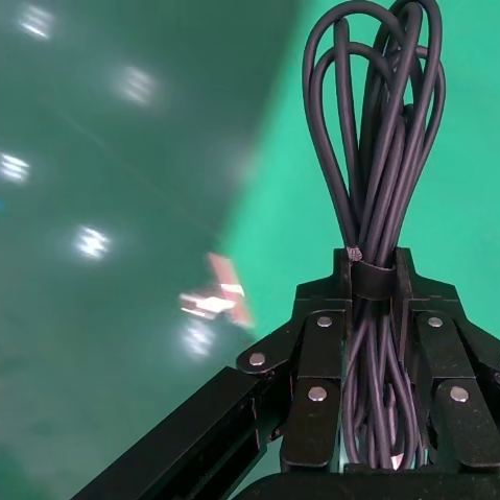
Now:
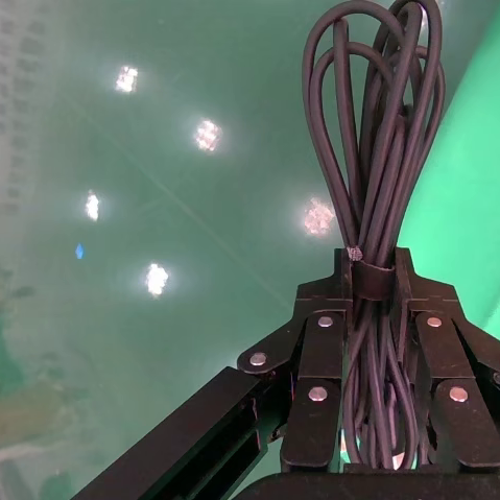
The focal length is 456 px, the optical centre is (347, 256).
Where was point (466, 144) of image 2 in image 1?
out of view
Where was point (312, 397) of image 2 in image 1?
on the gripper
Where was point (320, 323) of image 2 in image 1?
on the gripper
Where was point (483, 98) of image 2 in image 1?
out of view
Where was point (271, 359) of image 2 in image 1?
on the gripper
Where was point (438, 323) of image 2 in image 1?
on the gripper
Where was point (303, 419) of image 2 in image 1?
on the gripper
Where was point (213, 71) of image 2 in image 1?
out of view
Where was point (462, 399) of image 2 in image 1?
on the gripper
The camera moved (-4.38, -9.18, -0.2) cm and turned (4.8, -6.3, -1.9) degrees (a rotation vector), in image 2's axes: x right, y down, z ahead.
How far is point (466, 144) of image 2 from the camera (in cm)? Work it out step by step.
Match in image 1: out of view, so can't triangulate
Estimated depth ≈ 39.1 cm
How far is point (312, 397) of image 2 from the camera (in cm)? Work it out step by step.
Match in image 1: it moves with the camera, so can't triangulate
Estimated depth ≈ 9.7 cm
